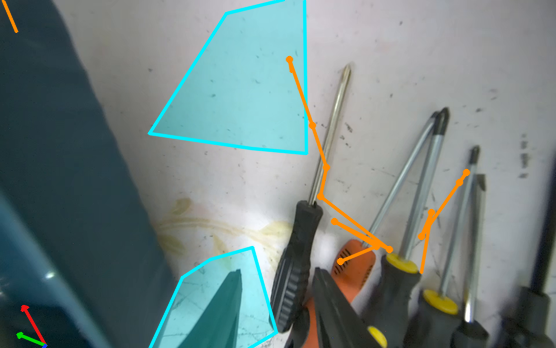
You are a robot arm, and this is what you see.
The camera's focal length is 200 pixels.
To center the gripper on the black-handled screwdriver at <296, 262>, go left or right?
right
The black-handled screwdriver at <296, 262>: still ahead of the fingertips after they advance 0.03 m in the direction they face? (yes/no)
no
